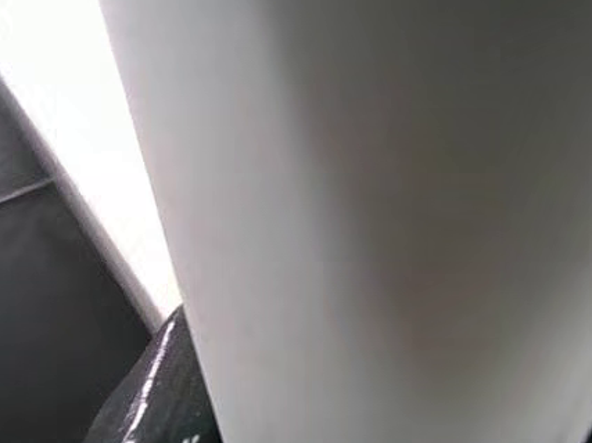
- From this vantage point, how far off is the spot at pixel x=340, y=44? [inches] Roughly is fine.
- 2 in
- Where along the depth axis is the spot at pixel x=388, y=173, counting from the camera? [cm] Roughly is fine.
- 5 cm
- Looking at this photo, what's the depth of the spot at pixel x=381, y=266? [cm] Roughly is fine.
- 5 cm
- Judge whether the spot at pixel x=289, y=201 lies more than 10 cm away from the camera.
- no
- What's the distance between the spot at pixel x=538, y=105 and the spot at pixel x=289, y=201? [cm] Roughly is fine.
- 2 cm
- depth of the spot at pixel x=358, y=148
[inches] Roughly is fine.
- 2 in
